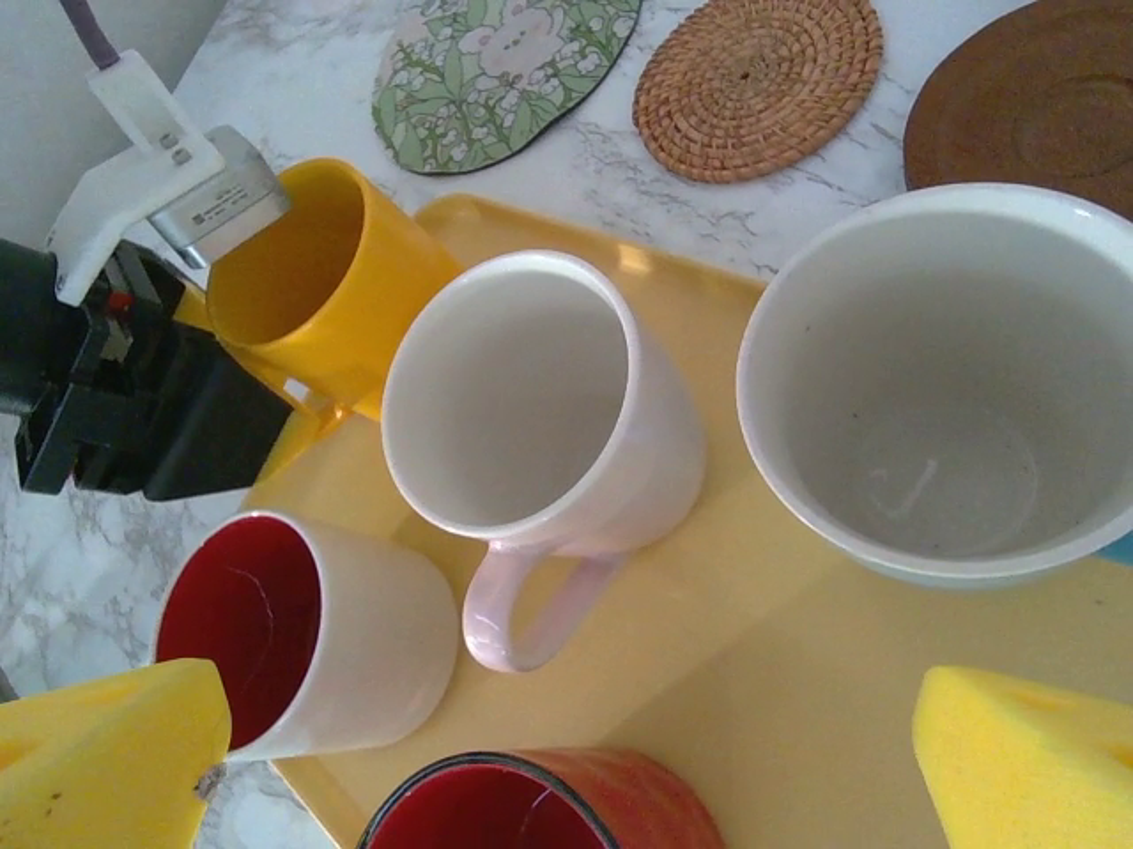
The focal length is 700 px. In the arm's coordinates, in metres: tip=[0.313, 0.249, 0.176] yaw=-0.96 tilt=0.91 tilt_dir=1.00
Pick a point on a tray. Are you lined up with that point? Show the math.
Tray: at (797, 637)
Where the gripper would land if lowered vertically: (785, 708)
Error right in the picture ≈ 0.006 m
Error up in the picture ≈ 0.021 m
Picture right, in the arm's axes = (cos(yaw), sin(yaw)) = (cos(-0.96), sin(-0.96)) = (0.574, -0.819)
Picture up, in the arm's axes = (-sin(yaw), cos(yaw)) = (0.819, 0.574)
Move = error right · picture right + error up · picture up = 0.006 · (0.574, -0.819) + 0.021 · (0.819, 0.574) = (0.021, 0.007) m
New position = tip + move = (0.313, 0.249) + (0.021, 0.007) = (0.334, 0.256) m
Length of the move = √(0.021² + 0.007²) = 0.022 m
Lined up (within 0.02 m)? 0.022 ≥ 0.02, so no
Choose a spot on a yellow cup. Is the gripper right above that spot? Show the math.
Yellow cup: at (310, 266)
Where the gripper would land if lowered vertically: (785, 708)
Error right in the picture ≈ -0.159 m
Error up in the picture ≈ 0.169 m
Picture right, in the arm's axes = (cos(yaw), sin(yaw)) = (cos(-0.96), sin(-0.96)) = (0.574, -0.819)
Picture up, in the arm's axes = (-sin(yaw), cos(yaw)) = (0.819, 0.574)
Move = error right · picture right + error up · picture up = -0.159 · (0.574, -0.819) + 0.169 · (0.819, 0.574) = (0.047, 0.227) m
New position = tip + move = (0.313, 0.249) + (0.047, 0.227) = (0.360, 0.476) m
Length of the move = √(0.047² + 0.227²) = 0.232 m
Lined up (within 0.02 m)? 0.232 ≥ 0.02, so no
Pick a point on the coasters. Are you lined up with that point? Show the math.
Coasters: at (758, 85)
Where the gripper would land if lowered vertically: (785, 708)
Error right in the picture ≈ 0.018 m (as if seen from straight overhead; perspective puts the point's pixel left of the landing spot)
Error up in the picture ≈ 0.251 m
Picture right, in the arm's axes = (cos(yaw), sin(yaw)) = (cos(-0.96), sin(-0.96)) = (0.574, -0.819)
Picture up, in the arm's axes = (-sin(yaw), cos(yaw)) = (0.819, 0.574)
Move = error right · picture right + error up · picture up = 0.018 · (0.574, -0.819) + 0.251 · (0.819, 0.574) = (0.216, 0.129) m
New position = tip + move = (0.313, 0.249) + (0.216, 0.129) = (0.529, 0.378) m
Length of the move = √(0.216² + 0.129²) = 0.252 m
Lined up (within 0.02 m)? 0.252 ≥ 0.02, so no
